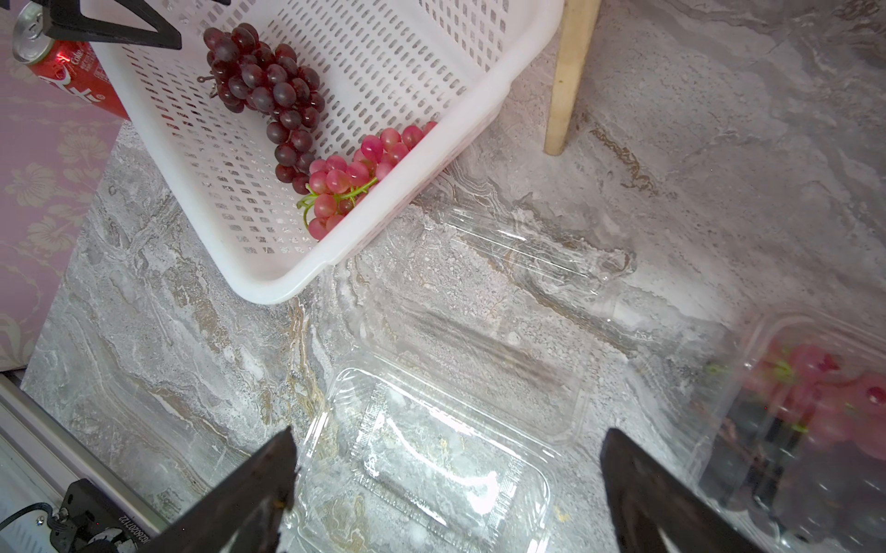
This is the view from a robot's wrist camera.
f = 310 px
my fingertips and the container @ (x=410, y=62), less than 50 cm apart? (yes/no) Yes.
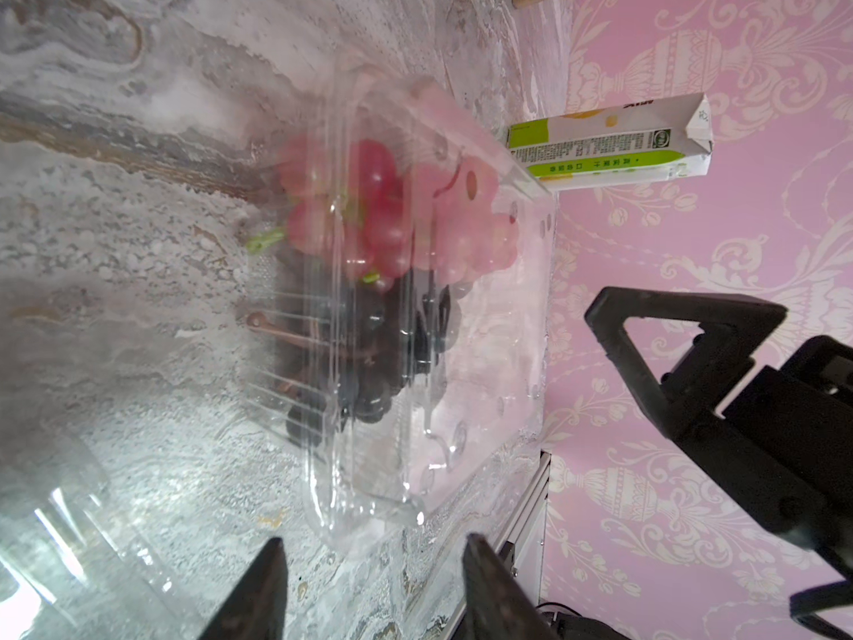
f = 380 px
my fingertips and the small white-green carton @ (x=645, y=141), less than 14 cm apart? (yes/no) No.
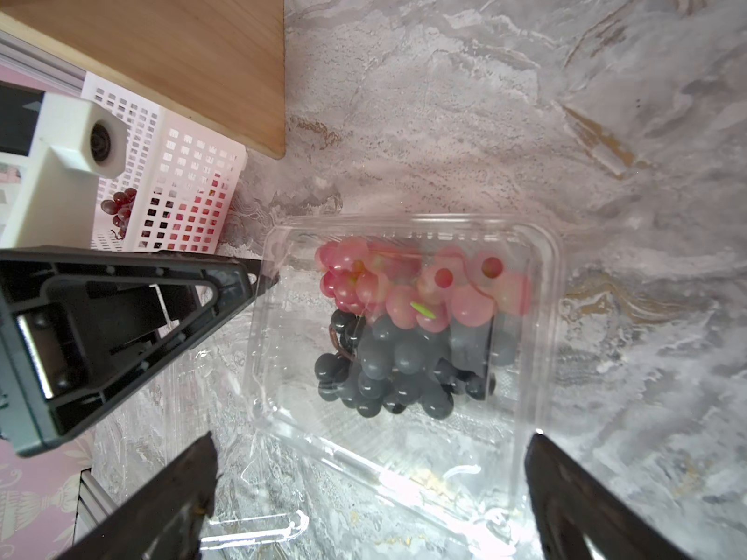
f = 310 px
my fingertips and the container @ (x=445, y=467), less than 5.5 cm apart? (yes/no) No.
